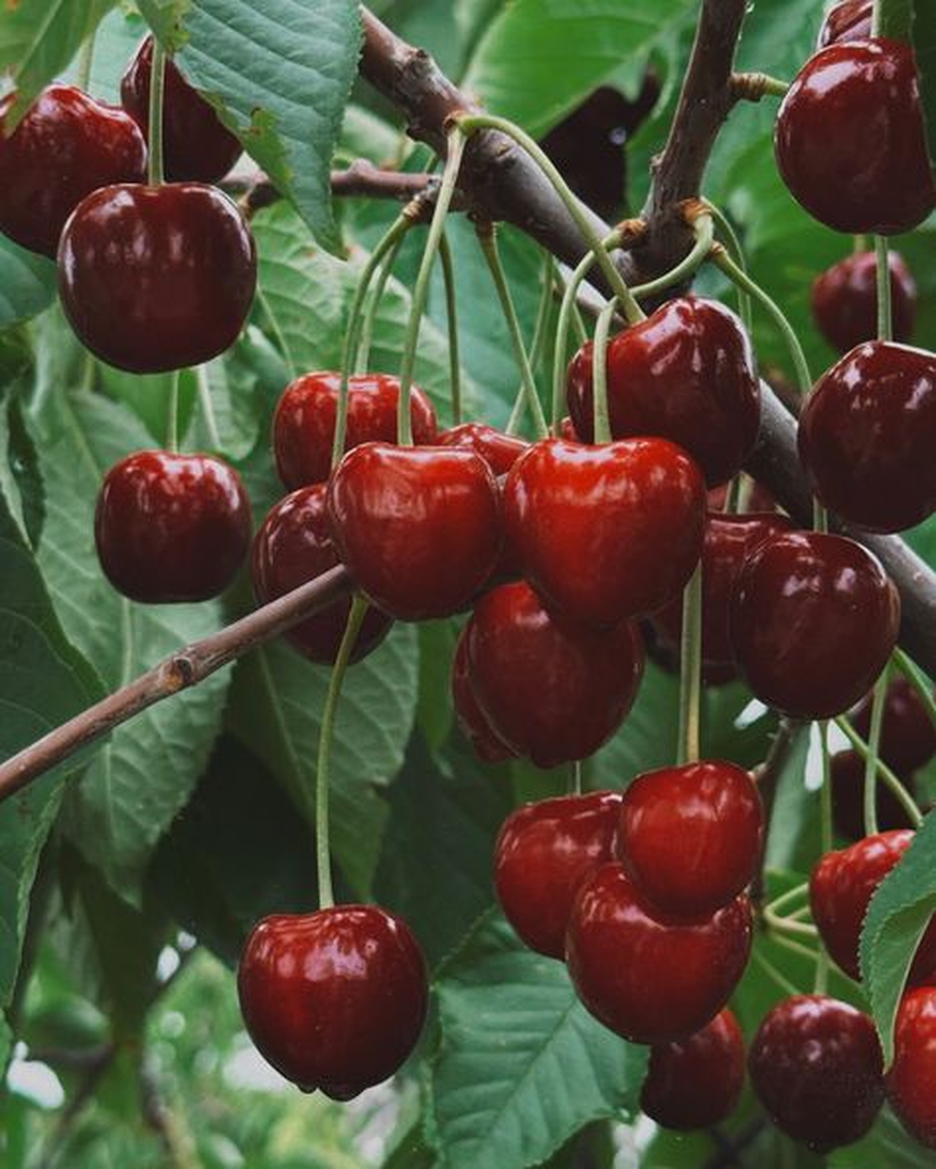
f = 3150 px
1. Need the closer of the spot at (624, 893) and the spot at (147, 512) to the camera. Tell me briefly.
Going with the spot at (624, 893).
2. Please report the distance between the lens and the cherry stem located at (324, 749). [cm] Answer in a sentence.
I'd estimate 43 centimetres.
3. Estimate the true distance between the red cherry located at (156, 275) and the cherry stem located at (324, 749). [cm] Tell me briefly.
Approximately 7 centimetres.
